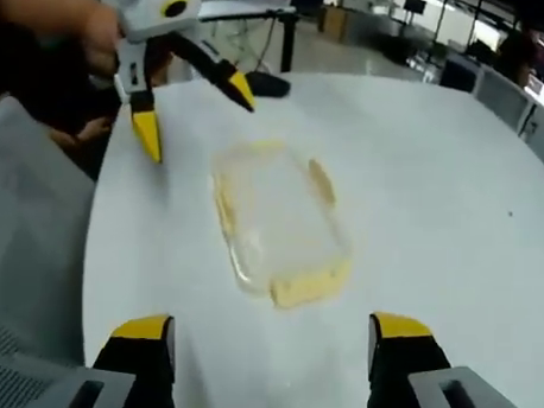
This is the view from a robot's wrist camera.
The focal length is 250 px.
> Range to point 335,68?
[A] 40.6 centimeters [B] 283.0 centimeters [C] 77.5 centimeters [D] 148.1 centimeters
B
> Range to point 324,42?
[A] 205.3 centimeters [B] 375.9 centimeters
B
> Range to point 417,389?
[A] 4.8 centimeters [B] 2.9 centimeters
A
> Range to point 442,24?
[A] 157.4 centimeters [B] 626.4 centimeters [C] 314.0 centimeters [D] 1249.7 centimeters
C
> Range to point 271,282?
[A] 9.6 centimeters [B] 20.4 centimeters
B
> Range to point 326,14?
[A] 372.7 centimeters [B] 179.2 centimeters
A
